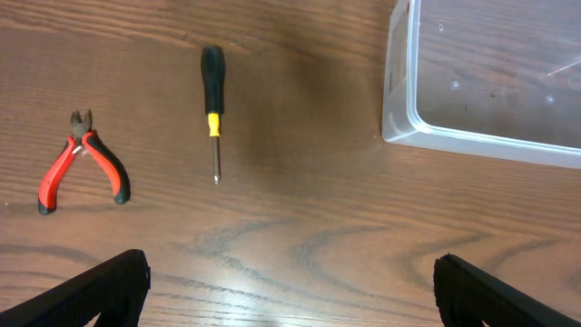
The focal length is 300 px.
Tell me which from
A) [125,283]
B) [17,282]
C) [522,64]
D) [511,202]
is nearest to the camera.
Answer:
[125,283]

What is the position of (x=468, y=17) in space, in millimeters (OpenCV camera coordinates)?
(217, -180, 359)

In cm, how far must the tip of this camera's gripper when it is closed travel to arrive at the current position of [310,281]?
22.9

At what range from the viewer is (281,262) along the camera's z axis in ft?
1.01

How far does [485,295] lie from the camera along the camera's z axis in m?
0.07

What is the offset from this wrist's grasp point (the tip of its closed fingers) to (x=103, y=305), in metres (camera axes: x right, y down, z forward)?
(-0.048, 0.003, -0.020)

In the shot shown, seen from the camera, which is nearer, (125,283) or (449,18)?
(125,283)

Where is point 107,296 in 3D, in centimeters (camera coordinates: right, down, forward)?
(-4.8, 3.5, 7.6)

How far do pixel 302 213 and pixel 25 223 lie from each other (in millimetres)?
281

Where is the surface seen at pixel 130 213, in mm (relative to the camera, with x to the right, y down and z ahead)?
(-168, 52, 303)

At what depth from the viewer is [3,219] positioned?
29.4 centimetres

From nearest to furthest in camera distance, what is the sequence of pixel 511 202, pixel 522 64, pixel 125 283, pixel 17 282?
pixel 125 283, pixel 17 282, pixel 511 202, pixel 522 64

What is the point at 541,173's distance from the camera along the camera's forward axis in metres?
0.34

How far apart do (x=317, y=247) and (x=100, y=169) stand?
0.795ft

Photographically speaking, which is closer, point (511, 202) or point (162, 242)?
point (162, 242)

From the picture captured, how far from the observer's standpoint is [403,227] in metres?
0.32

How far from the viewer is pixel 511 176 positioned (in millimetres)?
337

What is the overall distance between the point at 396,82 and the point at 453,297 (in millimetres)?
237

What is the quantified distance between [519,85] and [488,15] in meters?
0.10

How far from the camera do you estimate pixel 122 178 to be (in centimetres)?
30.5

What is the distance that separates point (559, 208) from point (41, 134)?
58.0 cm

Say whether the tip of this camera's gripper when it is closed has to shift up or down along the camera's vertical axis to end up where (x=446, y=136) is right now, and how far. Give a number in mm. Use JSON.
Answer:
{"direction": "up", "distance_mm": 56}

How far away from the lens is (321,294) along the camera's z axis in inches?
12.01

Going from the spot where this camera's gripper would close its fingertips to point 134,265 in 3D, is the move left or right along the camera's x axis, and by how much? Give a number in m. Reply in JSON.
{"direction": "left", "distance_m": 0.047}

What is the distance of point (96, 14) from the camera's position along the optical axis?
1.082 feet

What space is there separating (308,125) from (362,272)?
0.17m

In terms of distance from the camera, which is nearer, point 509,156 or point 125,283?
point 125,283
